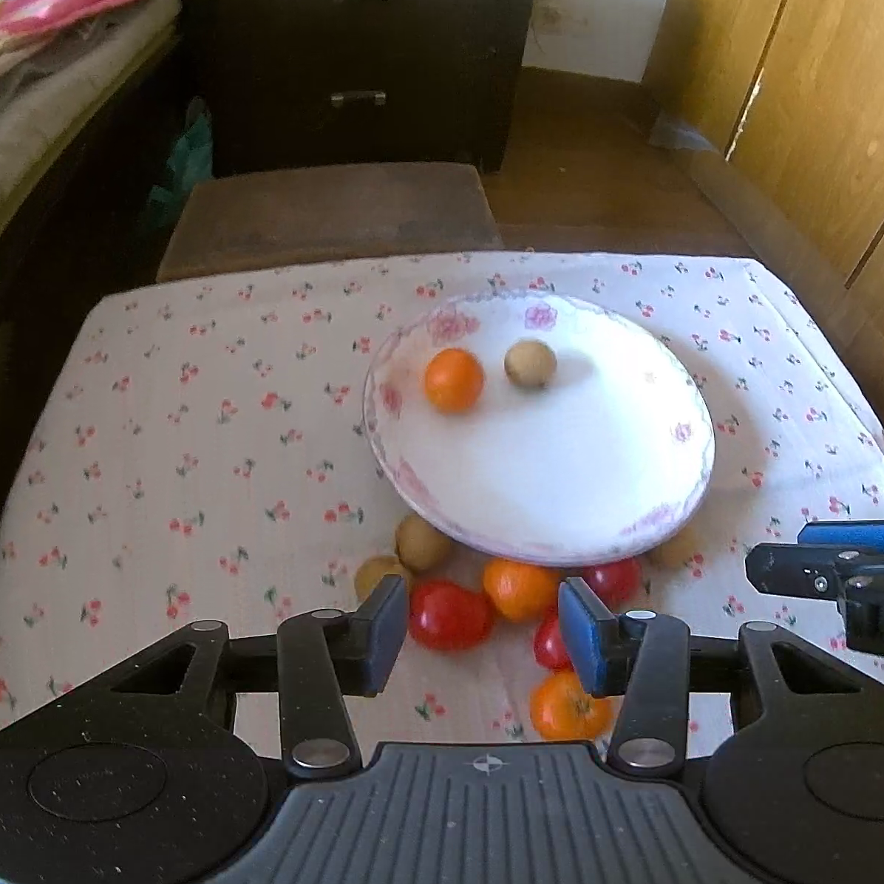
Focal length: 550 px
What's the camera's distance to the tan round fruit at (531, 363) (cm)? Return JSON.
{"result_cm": 30.6}
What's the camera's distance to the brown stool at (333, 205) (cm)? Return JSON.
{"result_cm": 41.9}
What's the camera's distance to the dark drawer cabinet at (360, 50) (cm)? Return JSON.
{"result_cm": 69.0}
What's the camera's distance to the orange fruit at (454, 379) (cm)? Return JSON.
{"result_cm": 28.8}
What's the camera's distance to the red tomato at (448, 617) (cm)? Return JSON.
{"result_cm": 21.7}
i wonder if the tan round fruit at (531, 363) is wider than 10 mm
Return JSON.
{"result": true}
